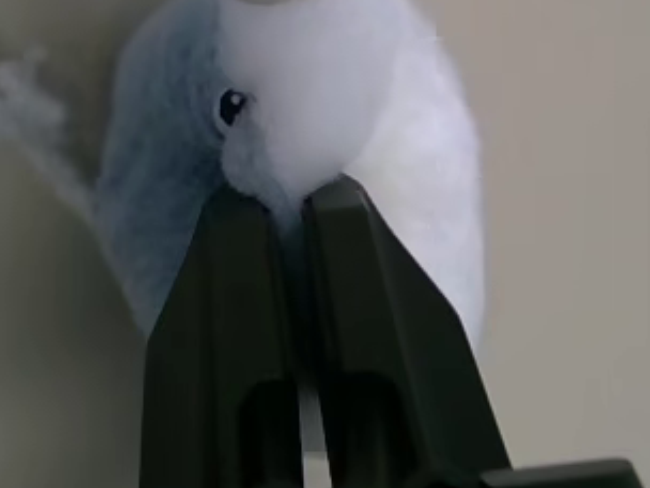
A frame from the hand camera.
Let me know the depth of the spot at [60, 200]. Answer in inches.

6.3 in.

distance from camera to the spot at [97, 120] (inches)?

6.2 in.

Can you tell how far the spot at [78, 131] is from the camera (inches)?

6.1 in.

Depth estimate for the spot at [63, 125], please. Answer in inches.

6.1 in.

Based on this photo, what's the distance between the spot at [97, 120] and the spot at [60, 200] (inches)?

0.7 in.

